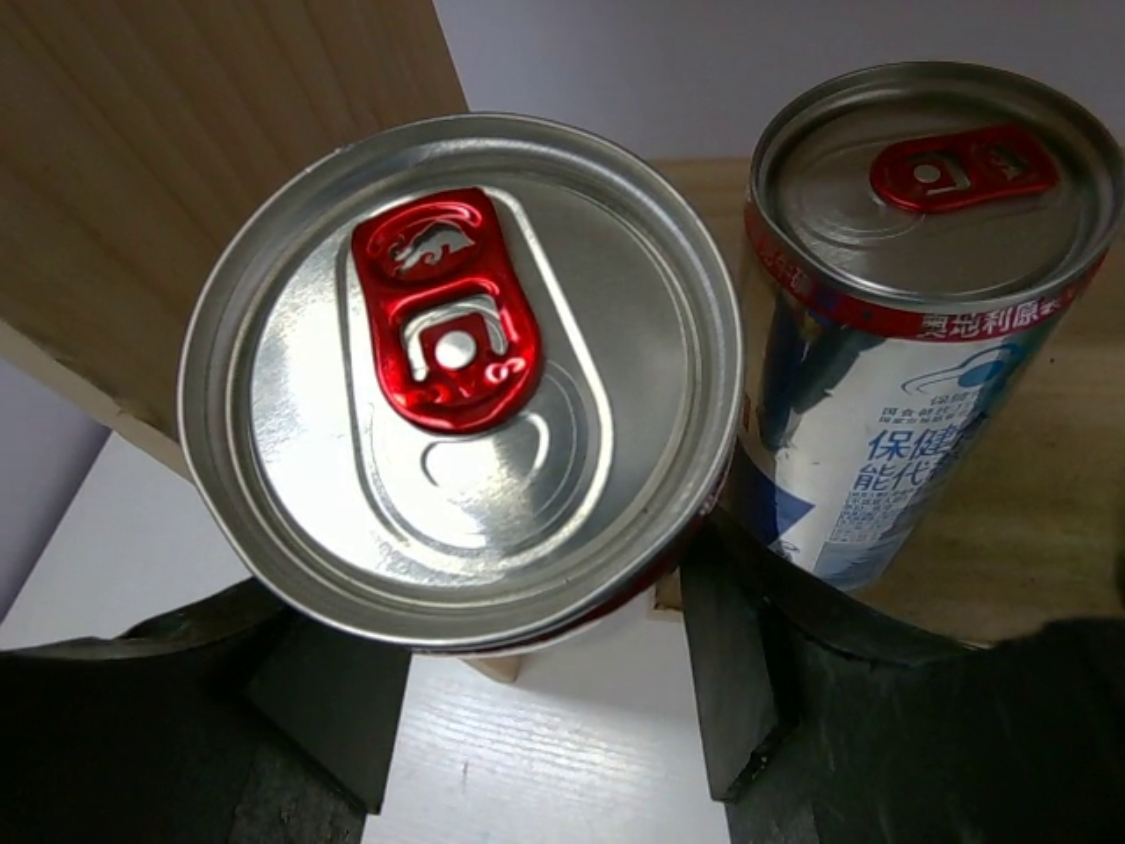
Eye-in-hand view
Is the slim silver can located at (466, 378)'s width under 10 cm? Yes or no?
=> yes
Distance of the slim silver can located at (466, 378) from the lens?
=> around 8.5 cm
